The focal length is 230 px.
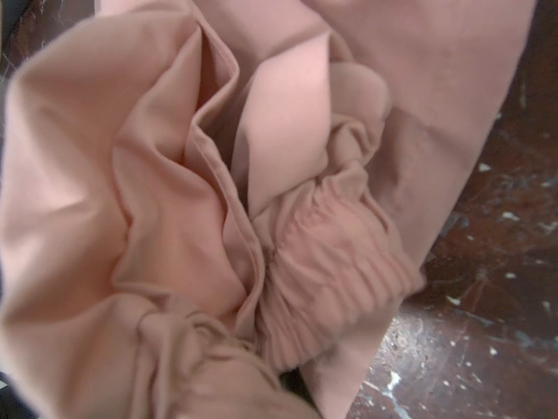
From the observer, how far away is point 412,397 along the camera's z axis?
4.86 inches

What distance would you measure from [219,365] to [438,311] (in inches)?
4.06

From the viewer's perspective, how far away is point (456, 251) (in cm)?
11.0

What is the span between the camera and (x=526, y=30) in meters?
0.092

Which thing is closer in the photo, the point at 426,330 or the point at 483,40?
the point at 483,40

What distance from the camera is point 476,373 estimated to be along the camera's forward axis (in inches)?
4.40

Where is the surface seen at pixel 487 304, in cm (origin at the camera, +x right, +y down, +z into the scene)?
(8.4, 3.7, 10.8)

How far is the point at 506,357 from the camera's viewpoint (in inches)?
4.21

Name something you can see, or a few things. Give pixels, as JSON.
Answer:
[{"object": "gathered waistband", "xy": [323, 261]}]

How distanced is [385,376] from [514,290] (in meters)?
0.067

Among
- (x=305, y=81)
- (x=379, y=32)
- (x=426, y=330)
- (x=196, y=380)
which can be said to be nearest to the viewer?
(x=196, y=380)

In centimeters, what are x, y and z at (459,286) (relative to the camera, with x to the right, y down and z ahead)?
(7.6, 3.1, 11.1)

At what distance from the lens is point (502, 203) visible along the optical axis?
0.335 ft

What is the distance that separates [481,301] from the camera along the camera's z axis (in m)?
0.108

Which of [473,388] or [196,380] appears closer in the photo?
[196,380]

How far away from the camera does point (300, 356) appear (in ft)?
0.249

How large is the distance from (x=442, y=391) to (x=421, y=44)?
139 millimetres

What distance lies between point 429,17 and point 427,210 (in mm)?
68
